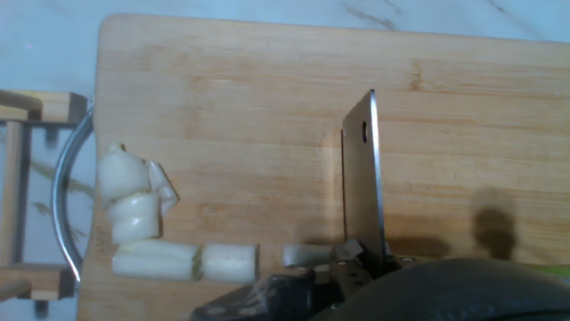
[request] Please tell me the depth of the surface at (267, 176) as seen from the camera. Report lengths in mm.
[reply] 259
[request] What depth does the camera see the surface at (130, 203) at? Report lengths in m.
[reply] 0.242
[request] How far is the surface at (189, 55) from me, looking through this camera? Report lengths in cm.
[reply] 25.8
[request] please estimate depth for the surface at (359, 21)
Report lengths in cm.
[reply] 28.0
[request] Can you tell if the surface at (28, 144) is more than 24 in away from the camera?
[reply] No.
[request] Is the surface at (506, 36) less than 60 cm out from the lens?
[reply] Yes.
